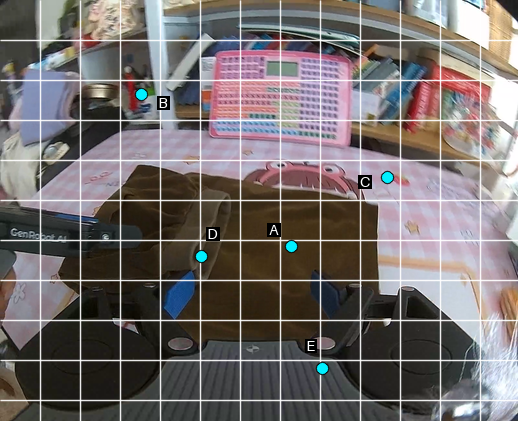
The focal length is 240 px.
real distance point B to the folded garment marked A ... 25.7 in
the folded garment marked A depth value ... 10.2 in
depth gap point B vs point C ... 8.6 in
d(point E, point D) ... 7.1 in
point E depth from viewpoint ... 1.8 in
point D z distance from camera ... 8.5 in
